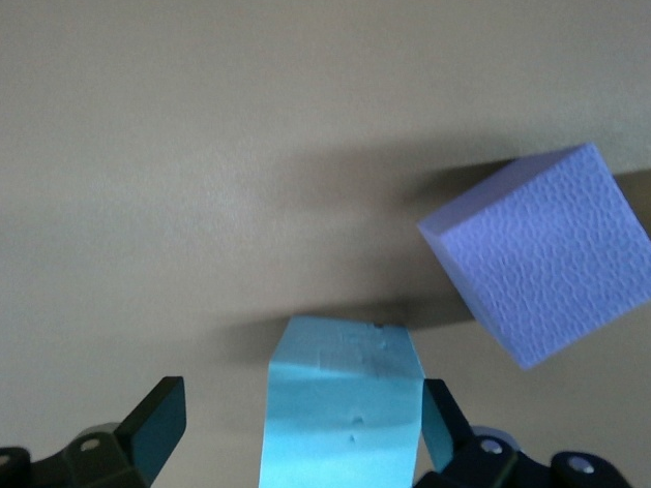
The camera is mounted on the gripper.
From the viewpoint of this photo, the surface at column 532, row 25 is one hundred eighty-seven millimetres away.
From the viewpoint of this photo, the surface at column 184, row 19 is one hundred ninety-six millimetres away.
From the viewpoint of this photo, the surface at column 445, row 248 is one hundred forty-seven millimetres away.
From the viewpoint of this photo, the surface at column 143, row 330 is two hundred seventeen millimetres away.
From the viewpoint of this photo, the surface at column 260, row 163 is two hundred two millimetres away.
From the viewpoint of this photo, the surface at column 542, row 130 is one hundred ninety-two millimetres away.
